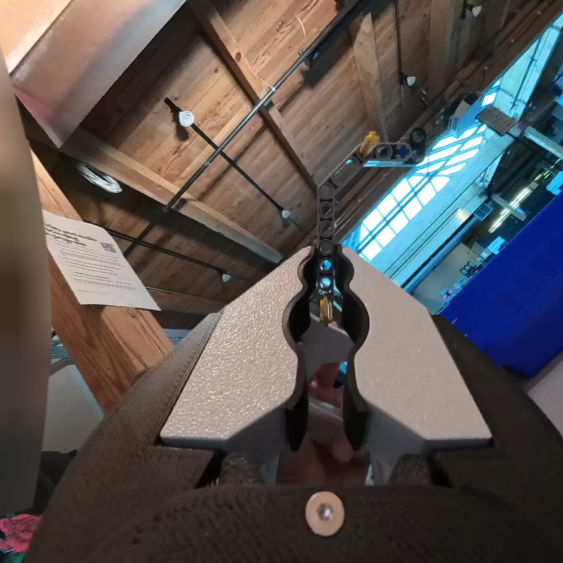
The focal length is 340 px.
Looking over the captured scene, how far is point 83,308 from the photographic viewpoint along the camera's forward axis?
102.8cm

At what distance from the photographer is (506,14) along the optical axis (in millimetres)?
4463

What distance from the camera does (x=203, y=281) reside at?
16.298 feet

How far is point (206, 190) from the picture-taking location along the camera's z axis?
3.80m

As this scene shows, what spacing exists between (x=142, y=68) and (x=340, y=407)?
9.924ft

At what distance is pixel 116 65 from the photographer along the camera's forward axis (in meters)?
1.49

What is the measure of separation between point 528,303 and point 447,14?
5.01m

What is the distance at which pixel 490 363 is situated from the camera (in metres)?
0.07

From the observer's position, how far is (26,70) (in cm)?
170.2

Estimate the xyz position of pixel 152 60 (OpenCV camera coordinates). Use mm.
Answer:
(-898, -1597, 2574)

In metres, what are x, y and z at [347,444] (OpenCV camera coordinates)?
(0.041, 0.097, 0.198)

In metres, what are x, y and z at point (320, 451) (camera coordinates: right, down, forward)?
(0.027, 0.108, 0.212)

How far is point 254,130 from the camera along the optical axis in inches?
141.19

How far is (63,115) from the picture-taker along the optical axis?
5.149 ft
